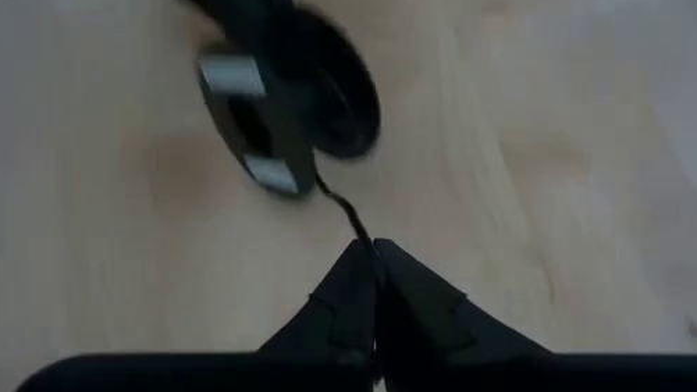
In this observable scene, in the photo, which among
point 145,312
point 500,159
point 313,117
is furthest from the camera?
point 500,159

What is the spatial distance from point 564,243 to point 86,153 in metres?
0.234

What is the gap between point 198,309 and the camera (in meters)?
0.199

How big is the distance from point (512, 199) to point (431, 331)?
0.556 ft

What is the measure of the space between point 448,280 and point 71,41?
233mm

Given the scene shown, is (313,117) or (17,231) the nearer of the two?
(313,117)

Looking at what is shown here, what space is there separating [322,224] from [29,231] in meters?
0.138

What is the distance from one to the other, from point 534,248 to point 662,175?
0.253ft

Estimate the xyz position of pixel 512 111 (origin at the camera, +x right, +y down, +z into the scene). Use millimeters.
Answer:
(84, -43, 233)

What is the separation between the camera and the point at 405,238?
0.212 m

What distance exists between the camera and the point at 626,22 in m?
0.252

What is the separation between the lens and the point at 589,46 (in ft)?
0.809

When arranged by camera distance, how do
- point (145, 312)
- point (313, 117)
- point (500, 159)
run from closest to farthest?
point (313, 117) < point (145, 312) < point (500, 159)

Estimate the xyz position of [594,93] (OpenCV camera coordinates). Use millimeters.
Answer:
(128, -53, 238)

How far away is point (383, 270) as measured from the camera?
8.7cm

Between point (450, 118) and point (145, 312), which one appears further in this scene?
point (450, 118)

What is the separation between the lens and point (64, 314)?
0.196 metres

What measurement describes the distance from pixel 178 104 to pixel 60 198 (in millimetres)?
72

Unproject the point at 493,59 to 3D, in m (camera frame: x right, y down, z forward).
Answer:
(0.077, -0.073, 0.242)

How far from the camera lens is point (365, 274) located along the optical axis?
3.29 inches

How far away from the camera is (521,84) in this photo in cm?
23.8

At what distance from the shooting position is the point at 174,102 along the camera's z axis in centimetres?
22.8

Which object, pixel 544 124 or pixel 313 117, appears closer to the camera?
pixel 313 117
